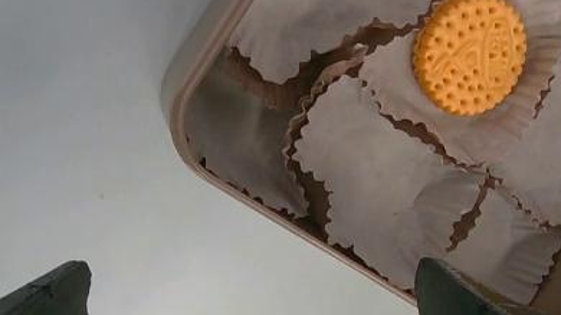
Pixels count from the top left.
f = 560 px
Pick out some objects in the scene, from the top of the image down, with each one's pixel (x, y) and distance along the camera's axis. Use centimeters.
white paper baking cup: [239, 140], 21.0 cm
white paper baking cup: [394, 202], 22.5 cm

